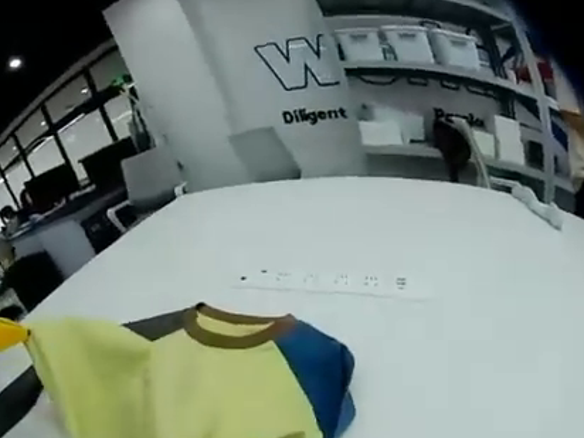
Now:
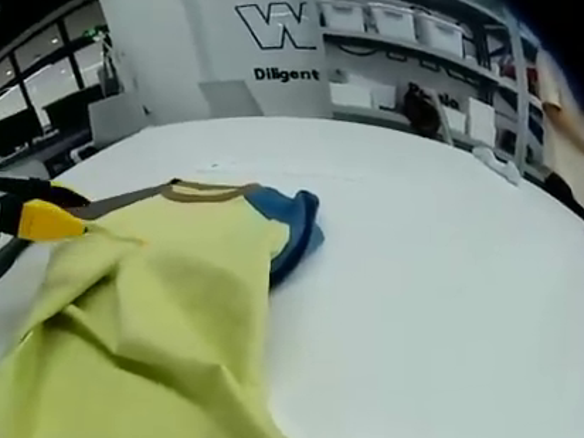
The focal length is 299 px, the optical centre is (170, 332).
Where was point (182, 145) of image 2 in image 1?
[212, 231]
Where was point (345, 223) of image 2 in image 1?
[383, 382]
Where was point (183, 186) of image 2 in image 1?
[209, 316]
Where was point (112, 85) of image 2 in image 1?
[143, 139]
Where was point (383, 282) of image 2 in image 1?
out of view
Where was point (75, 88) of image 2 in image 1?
[109, 140]
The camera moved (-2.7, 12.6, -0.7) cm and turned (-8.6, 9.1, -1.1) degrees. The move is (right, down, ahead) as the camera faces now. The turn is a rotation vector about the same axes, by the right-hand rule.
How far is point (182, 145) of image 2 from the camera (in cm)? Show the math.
Match in image 1: (212, 231)
Lens distortion: too large to triangulate
Depth by eye ≈ 60.1 cm
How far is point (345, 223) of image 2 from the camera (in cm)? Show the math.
Match in image 1: (383, 382)
Lens distortion: too large to triangulate
Depth by eye ≈ 25.5 cm
